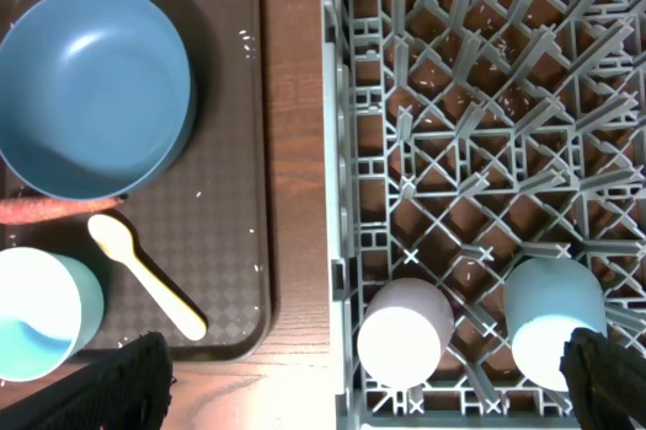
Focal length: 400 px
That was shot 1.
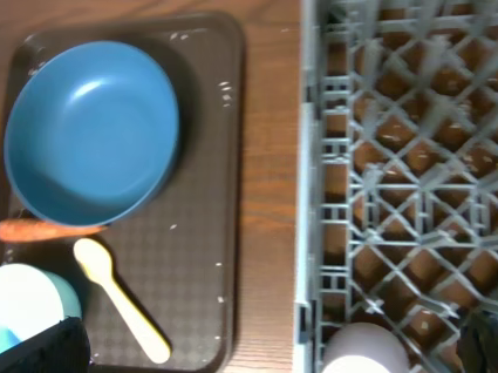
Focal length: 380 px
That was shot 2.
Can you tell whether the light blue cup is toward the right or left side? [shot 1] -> left
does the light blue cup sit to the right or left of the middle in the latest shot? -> left
